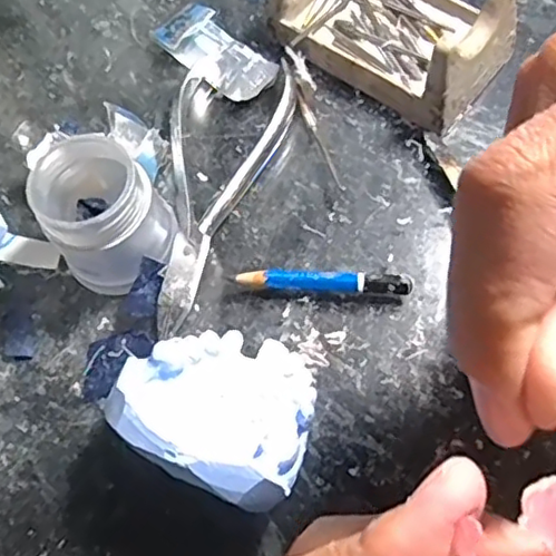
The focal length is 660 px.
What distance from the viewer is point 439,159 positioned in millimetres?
265

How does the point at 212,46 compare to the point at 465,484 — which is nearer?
the point at 465,484

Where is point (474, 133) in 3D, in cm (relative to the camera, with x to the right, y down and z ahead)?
(8.4, -6.2, 27.7)

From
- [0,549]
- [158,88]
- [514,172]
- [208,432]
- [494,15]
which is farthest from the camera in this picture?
[158,88]

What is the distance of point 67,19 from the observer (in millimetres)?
319

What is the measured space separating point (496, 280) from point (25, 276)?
216mm

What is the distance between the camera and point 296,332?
24.9 centimetres

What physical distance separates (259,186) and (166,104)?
0.199 feet

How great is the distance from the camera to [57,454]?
0.793 feet

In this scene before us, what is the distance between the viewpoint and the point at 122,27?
314 mm

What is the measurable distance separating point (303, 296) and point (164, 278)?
0.174 feet

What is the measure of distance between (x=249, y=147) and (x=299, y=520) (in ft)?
0.484

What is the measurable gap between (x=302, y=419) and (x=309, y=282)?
0.178 ft

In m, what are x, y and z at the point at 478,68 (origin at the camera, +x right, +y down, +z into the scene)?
(0.084, -0.088, 0.267)

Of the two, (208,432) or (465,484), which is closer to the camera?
(465,484)

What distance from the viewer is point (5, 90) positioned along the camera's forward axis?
0.999ft

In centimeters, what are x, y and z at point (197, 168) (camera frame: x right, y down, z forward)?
(-3.4, -4.7, 28.1)

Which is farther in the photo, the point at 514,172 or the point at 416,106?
the point at 416,106

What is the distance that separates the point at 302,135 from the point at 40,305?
0.125m

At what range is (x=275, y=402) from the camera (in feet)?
0.725

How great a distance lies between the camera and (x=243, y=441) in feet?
0.670

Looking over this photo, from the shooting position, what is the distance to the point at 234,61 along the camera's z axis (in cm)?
29.8

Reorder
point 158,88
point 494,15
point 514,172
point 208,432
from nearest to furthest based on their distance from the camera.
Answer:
1. point 514,172
2. point 208,432
3. point 494,15
4. point 158,88
